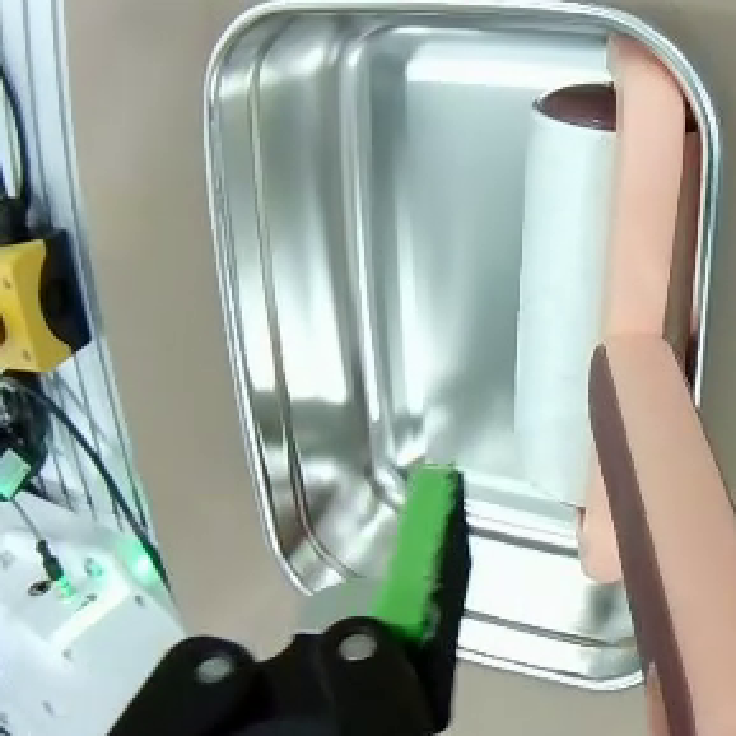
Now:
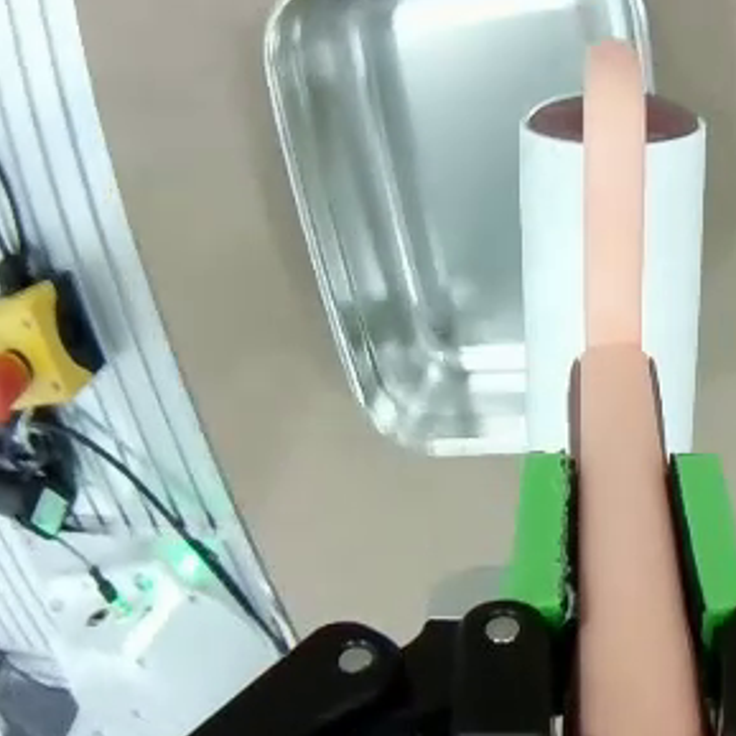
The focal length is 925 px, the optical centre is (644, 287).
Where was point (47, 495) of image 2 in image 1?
[8, 456]
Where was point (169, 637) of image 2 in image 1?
[101, 636]
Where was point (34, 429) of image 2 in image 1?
[7, 385]
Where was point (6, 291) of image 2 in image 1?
out of view
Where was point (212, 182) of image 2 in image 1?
[169, 208]
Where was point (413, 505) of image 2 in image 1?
hidden
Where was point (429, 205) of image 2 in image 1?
[410, 307]
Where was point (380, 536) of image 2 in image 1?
hidden
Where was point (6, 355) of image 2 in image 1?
out of view
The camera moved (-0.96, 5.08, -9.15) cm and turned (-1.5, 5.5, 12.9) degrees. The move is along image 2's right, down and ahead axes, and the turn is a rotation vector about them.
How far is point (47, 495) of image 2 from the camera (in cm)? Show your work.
In image 1: (8, 456)
Lens distortion: too large to triangulate
Depth by eye ≈ 60.0 cm
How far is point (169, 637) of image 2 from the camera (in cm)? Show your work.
In image 1: (101, 636)
Lens distortion: too large to triangulate
Depth by eye ≈ 62.2 cm
